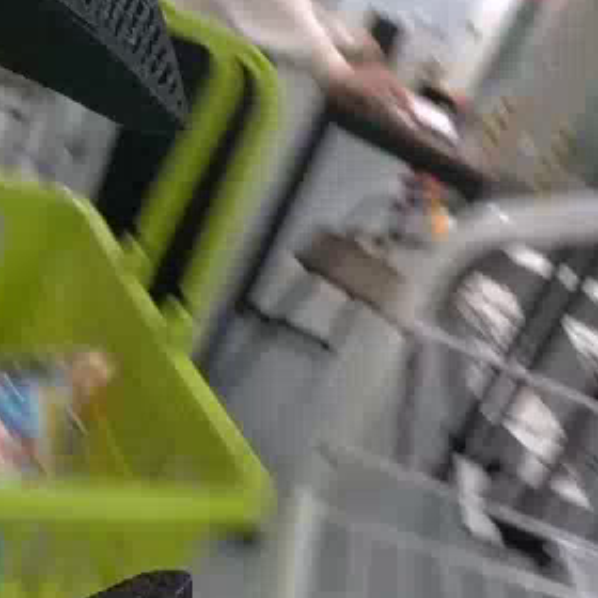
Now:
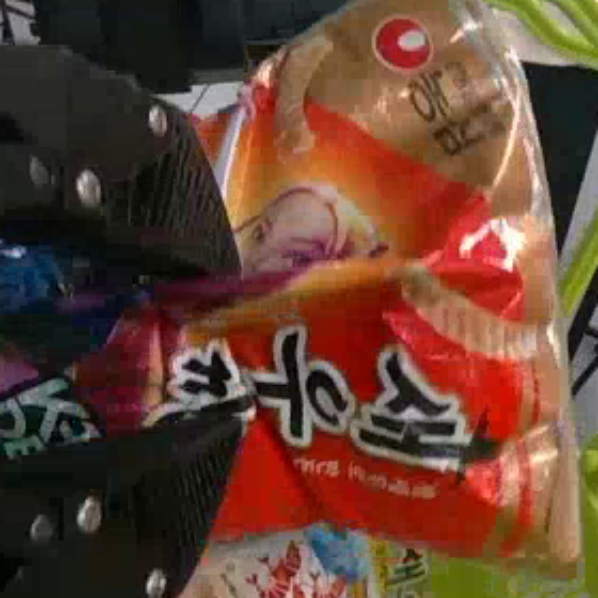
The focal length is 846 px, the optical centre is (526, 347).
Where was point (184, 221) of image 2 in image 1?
out of view
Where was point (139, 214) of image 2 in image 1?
out of view
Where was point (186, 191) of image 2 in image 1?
out of view
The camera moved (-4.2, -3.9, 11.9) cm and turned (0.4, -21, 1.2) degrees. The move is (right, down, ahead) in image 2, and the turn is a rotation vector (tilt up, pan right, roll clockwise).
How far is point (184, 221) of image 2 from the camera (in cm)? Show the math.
In image 1: out of view, so can't triangulate
Depth ≈ 14.9 cm
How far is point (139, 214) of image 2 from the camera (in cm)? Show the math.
In image 1: out of view, so can't triangulate
Depth ≈ 13.9 cm
